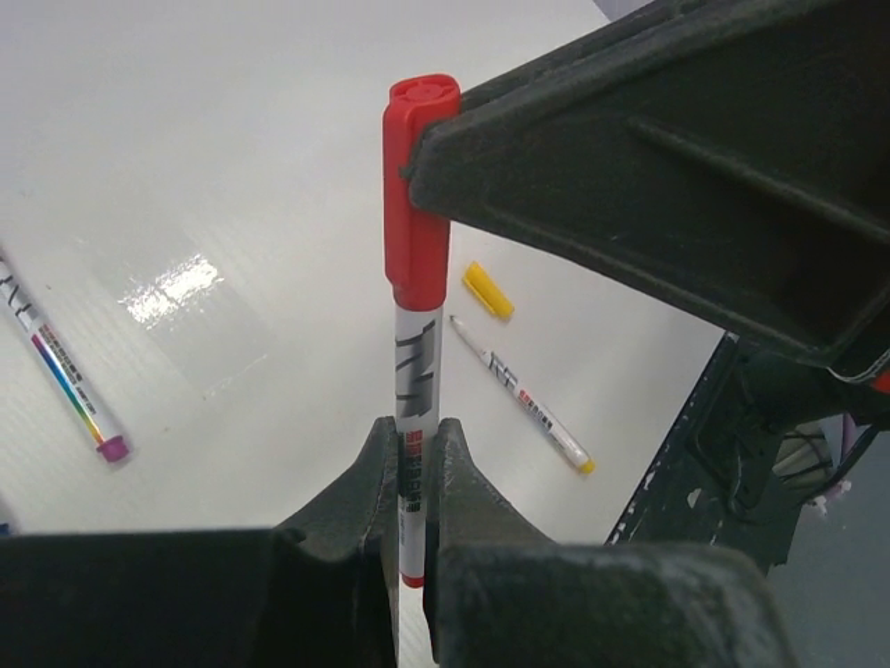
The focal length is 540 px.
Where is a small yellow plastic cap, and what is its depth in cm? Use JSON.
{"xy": [487, 290], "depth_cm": 35.0}
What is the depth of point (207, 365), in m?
0.26
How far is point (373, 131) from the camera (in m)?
0.36
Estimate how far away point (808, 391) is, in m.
0.39
